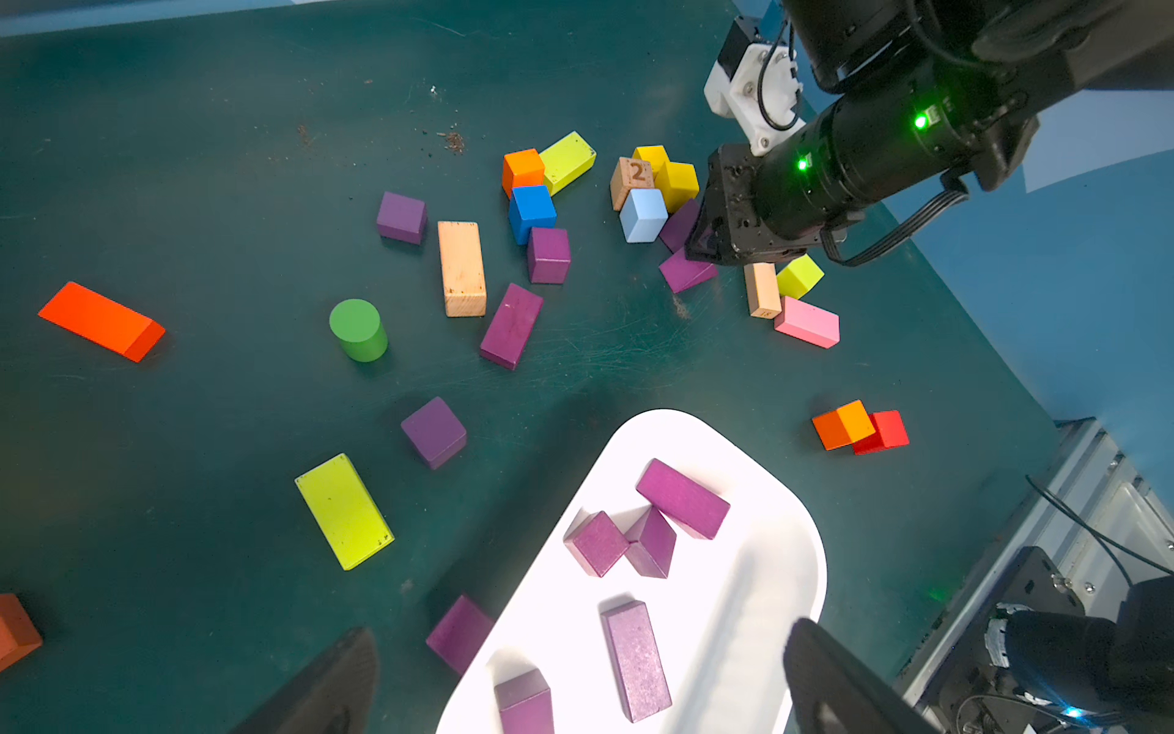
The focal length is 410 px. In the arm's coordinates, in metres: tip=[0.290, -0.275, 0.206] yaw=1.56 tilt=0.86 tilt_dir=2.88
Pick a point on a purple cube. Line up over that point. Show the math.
Purple cube: at (434, 429)
Spot straight below the gripper: (512, 591)
Gap right in the picture ≈ -0.049 m
Gap up in the picture ≈ 0.085 m
Picture right, in the arm's axes = (cos(yaw), sin(yaw)) = (cos(1.56), sin(1.56)) = (0.011, 1.000)
Picture up, in the arm's axes = (-sin(yaw), cos(yaw)) = (-1.000, 0.011)
Move = gap right × picture right + gap up × picture up = -0.049 × (0.011, 1.000) + 0.085 × (-1.000, 0.011) = (-0.086, -0.048) m
Target = tip + move = (0.290, -0.275) + (-0.086, -0.048) = (0.204, -0.323) m
Length of the move = √((-0.086)² + (-0.048)²) = 0.098 m
Lined up before moving (within 0.02 m)? 0.098 ≥ 0.02, so no
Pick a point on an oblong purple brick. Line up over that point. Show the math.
Oblong purple brick: at (666, 487)
Spot straight below the gripper: (512, 591)
Gap right in the picture ≈ 0.112 m
Gap up in the picture ≈ 0.058 m
Picture right, in the arm's axes = (cos(yaw), sin(yaw)) = (cos(1.56), sin(1.56)) = (0.011, 1.000)
Picture up, in the arm's axes = (-sin(yaw), cos(yaw)) = (-1.000, 0.011)
Move = gap right × picture right + gap up × picture up = 0.112 × (0.011, 1.000) + 0.058 × (-1.000, 0.011) = (-0.057, 0.113) m
Target = tip + move = (0.290, -0.275) + (-0.057, 0.113) = (0.233, -0.162) m
Length of the move = √((-0.057)² + 0.113²) = 0.127 m
Lined up before moving (within 0.02 m)? 0.127 ≥ 0.02, so no
